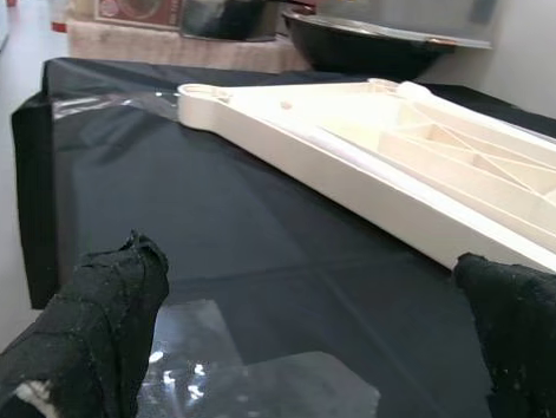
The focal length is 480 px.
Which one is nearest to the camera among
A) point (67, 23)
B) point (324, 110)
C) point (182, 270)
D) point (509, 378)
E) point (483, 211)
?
point (509, 378)

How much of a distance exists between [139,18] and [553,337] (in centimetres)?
109.6

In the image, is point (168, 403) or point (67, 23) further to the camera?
point (67, 23)

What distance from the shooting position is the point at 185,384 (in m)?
0.21

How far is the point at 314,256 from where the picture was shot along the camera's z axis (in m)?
0.31

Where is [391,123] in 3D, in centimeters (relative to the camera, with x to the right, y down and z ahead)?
(13.5, -10.2, 57.2)

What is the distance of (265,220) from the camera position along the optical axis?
346 millimetres

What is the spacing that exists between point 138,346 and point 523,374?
0.213ft

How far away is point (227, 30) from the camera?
1077mm

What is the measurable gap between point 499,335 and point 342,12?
927 mm

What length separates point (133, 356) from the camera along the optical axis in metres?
0.08

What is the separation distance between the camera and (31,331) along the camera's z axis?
0.220ft

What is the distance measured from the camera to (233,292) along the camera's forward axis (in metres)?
0.27

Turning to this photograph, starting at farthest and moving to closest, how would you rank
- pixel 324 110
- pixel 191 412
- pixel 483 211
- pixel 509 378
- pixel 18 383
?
pixel 324 110 > pixel 483 211 > pixel 191 412 > pixel 509 378 > pixel 18 383

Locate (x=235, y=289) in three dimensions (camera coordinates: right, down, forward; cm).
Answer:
(-2.4, 4.6, 27.1)

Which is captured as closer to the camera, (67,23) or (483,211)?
(483,211)

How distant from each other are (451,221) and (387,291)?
67 millimetres

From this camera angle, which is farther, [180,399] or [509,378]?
[180,399]

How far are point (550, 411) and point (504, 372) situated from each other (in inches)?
0.52

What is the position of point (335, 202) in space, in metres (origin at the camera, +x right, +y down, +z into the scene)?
(0.046, -0.005, 0.387)

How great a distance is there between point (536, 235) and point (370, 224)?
4.43 inches

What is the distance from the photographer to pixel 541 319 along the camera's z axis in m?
0.07

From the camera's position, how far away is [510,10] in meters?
0.87
